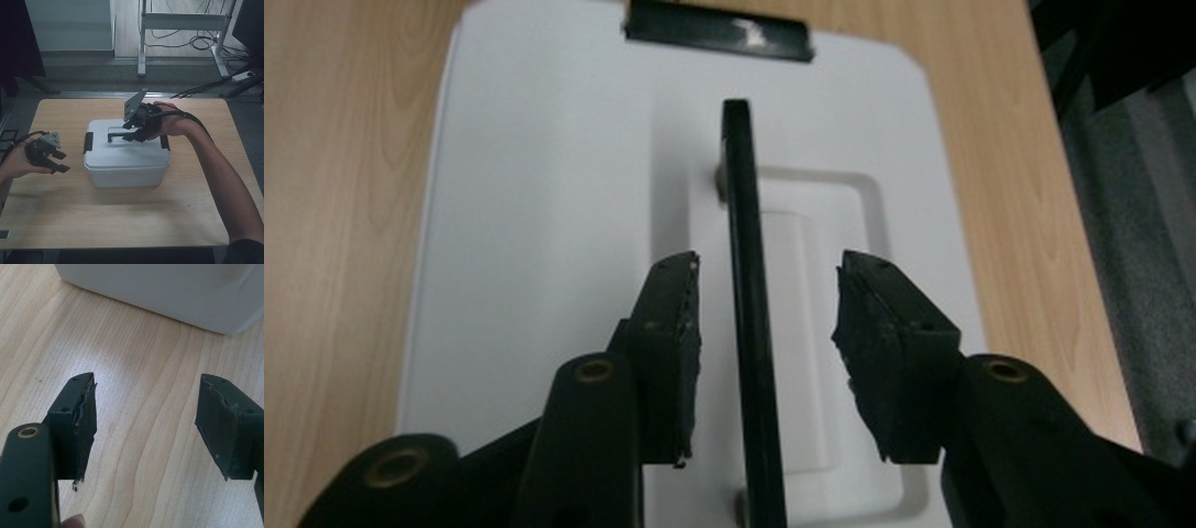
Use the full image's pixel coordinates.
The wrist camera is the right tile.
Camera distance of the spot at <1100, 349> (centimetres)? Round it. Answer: Looks like 36cm.
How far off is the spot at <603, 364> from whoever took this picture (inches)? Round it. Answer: Roughly 3in.
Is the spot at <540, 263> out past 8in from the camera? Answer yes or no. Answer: No.
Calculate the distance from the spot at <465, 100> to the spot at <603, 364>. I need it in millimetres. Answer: About 124mm, straight-line.
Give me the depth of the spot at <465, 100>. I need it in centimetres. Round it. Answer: It's roughly 15cm from the lens.
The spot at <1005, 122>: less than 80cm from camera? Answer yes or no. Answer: Yes.
